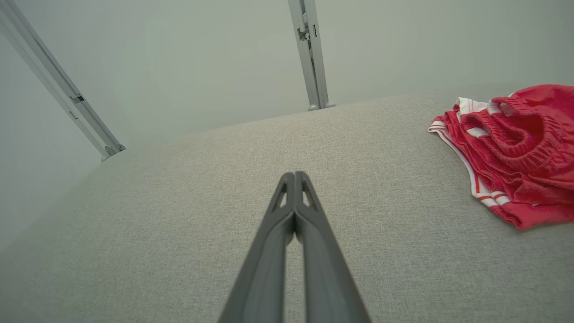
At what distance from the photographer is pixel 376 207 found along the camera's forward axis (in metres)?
0.251

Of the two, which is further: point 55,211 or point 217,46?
point 217,46

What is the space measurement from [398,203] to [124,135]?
125.5 cm

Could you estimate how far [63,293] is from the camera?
0.278 m

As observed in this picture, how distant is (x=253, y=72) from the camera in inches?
32.06

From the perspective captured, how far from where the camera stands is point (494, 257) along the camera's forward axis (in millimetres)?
186

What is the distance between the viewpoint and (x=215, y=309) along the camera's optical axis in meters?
0.218

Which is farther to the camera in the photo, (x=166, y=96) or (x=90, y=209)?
(x=166, y=96)

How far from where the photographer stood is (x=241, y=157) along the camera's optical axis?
0.402 metres

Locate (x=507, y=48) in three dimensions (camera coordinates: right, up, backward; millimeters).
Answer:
(688, 347, -641)

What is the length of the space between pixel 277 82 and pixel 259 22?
0.201 metres

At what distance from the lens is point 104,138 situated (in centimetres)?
105.4

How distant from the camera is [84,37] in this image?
80.3cm

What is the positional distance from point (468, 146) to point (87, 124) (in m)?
1.321

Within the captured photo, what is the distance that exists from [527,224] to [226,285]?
28.9 centimetres

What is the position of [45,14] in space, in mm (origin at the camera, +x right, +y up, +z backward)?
(-902, 552, -763)

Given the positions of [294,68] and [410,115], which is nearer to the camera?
[410,115]

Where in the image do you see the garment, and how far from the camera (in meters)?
(511, 147), 0.201 meters
